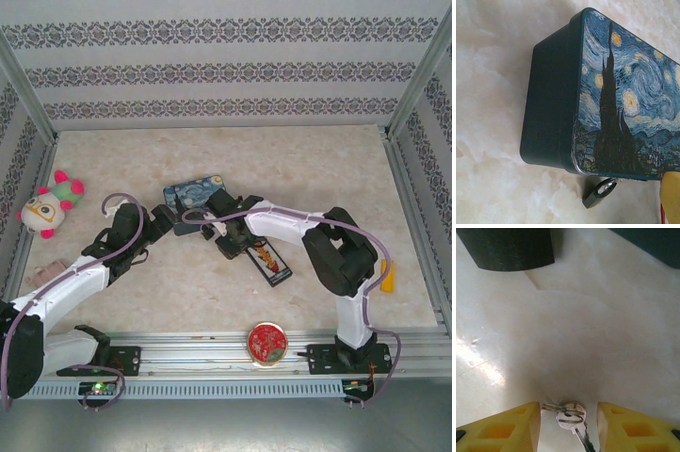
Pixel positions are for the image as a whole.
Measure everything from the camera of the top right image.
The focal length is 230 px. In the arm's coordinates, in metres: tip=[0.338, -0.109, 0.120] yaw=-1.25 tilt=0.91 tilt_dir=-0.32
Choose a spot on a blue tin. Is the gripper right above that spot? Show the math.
Blue tin: pixel (631, 98)
Going straight down, the gripper lands at: (465, 167)
Offset right in the picture: about 0.108 m
Offset up in the picture: about 0.058 m
Picture right, in the arm's axes = (cos(yaw), sin(yaw)) = (cos(-1.25), sin(-1.25)) = (0.315, -0.949)
Picture up, in the arm's axes = (-sin(yaw), cos(yaw)) = (0.949, 0.315)
Move = offset right * picture right + offset up * picture up = 0.108 * (0.315, -0.949) + 0.058 * (0.949, 0.315) = (0.089, -0.084) m
New position = tip + move = (0.338, -0.109) + (0.089, -0.084) = (0.427, -0.193) m
Length of the move = sqrt(0.089^2 + (-0.084)^2) = 0.122 m
Lined up (within 0.02 m)? 0.122 >= 0.02, so no
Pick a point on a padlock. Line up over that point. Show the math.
Padlock: pixel (599, 193)
Going straight down, the gripper lands at: (465, 167)
Offset right in the picture: about 0.120 m
Offset up in the picture: about -0.025 m
Picture right, in the arm's axes = (cos(yaw), sin(yaw)) = (cos(-1.25), sin(-1.25)) = (0.315, -0.949)
Picture up, in the arm's axes = (-sin(yaw), cos(yaw)) = (0.949, 0.315)
Move = offset right * picture right + offset up * picture up = 0.120 * (0.315, -0.949) + (-0.025) * (0.949, 0.315) = (0.014, -0.122) m
New position = tip + move = (0.338, -0.109) + (0.014, -0.122) = (0.352, -0.231) m
Length of the move = sqrt(0.014^2 + (-0.122)^2) = 0.123 m
Already lined up (within 0.02 m)? 0.123 >= 0.02, so no
